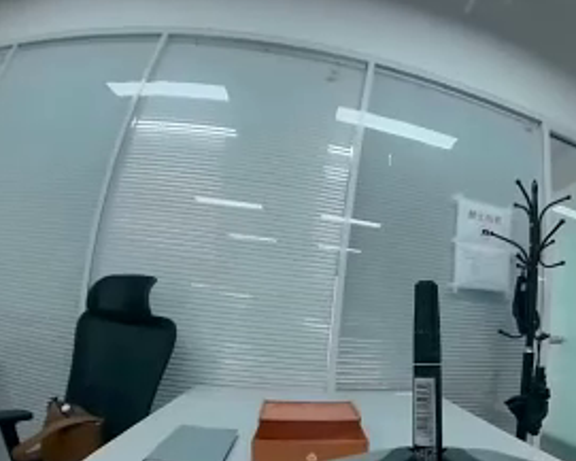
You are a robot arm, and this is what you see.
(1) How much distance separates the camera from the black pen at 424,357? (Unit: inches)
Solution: 4.2 in
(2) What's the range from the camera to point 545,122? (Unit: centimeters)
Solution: 158.2 cm
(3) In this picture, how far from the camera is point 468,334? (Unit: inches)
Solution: 50.9 in
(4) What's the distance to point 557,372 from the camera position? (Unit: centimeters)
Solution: 132.5 cm
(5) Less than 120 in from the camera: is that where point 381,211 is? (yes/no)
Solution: Yes
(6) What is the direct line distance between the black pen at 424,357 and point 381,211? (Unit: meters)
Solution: 1.417 m
